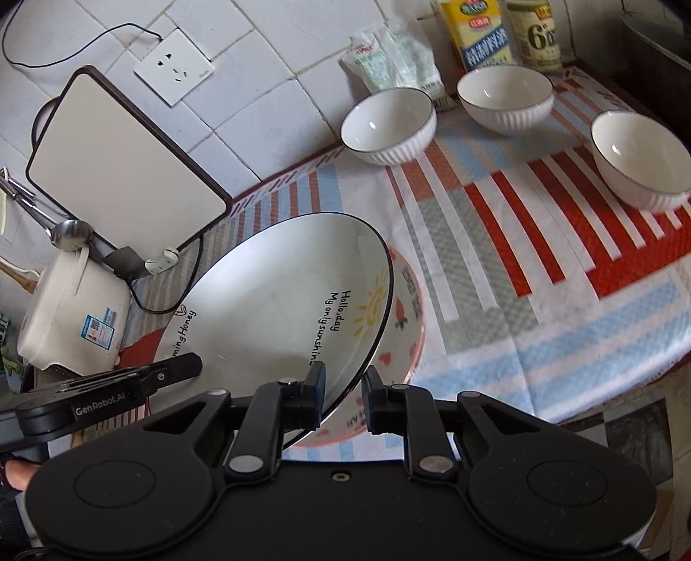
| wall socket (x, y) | column 175, row 67 |
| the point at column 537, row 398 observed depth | 19.7 centimetres. |
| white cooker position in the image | column 74, row 319 |
